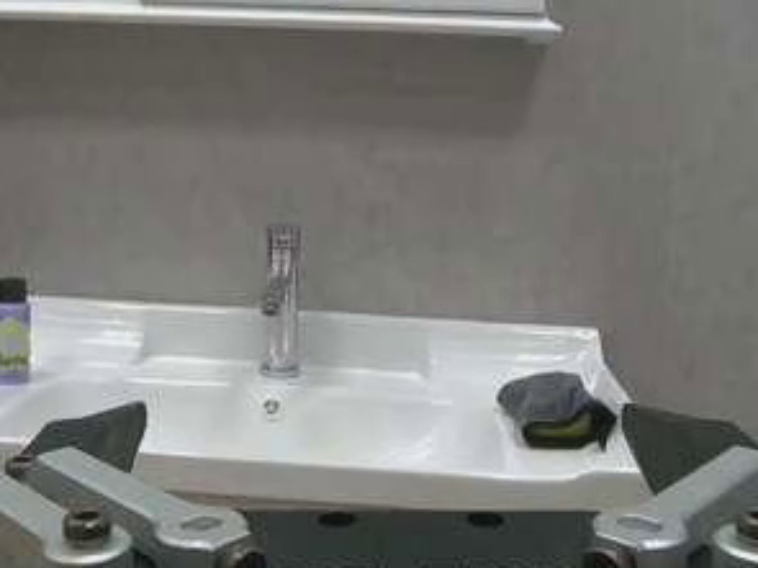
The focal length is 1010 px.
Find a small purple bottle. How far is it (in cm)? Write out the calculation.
Location: (8, 314)
Edge pixels: (10, 278), (10, 384)
Size in pixels = 384 - 278 = 106 px
Actual size ≈ 12.4 cm
Depth = focal length * actual size / size in pixels = 1010 * 12.4 / 106 = 118.2 cm
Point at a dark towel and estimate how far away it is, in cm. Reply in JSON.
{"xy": [558, 415], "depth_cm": 103.3}
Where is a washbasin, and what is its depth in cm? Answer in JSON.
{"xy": [386, 417], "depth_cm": 120.7}
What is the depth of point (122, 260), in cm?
135.7
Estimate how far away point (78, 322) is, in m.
1.332
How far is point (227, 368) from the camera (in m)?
1.292
